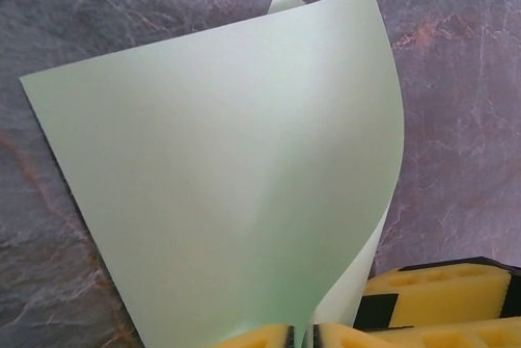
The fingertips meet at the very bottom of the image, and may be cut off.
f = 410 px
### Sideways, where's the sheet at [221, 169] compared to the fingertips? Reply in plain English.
Looks like 2.1 centimeters left.

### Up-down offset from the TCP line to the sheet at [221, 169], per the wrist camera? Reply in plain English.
Should be 3.2 centimeters up.

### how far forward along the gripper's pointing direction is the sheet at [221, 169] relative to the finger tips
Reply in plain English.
About 2.5 centimeters.

